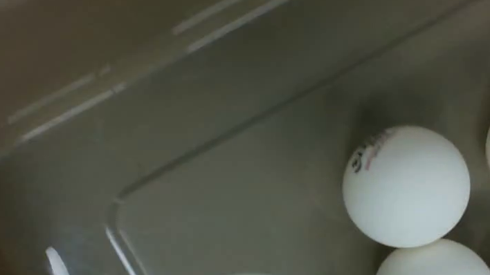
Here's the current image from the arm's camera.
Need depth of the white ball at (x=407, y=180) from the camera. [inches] 7.5 inches
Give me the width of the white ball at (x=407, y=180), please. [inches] 1.6 inches
